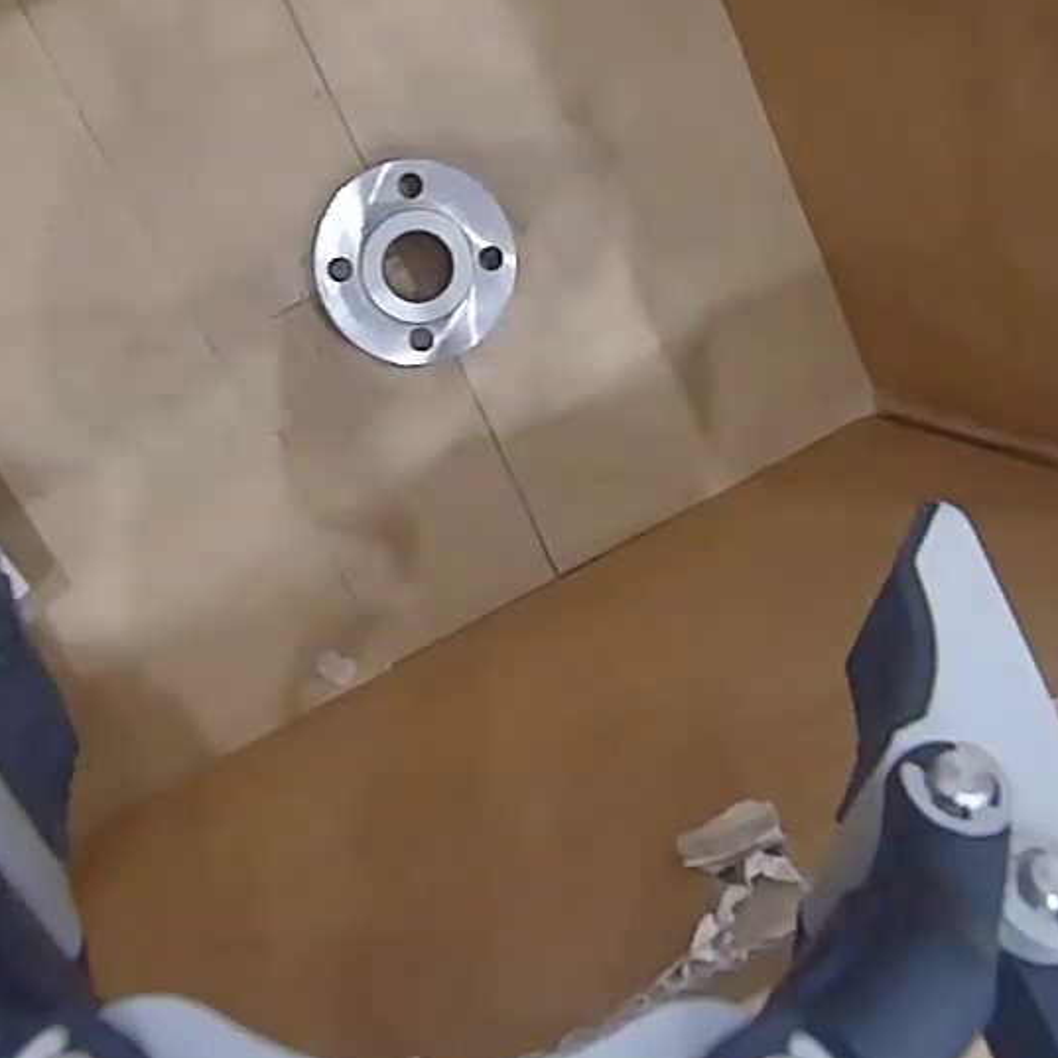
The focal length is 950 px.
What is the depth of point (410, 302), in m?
0.254
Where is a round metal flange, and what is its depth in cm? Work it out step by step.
Location: (410, 259)
Edges: (312, 262), (515, 262)
Span in pixels = 515 - 312 = 203 px
Actual span ~ 5.7 cm
Depth = focal length * actual span / span in pixels = 950 * 5.7 / 203 = 26.7 cm
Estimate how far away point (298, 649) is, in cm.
28.8
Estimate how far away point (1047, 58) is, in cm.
16.7
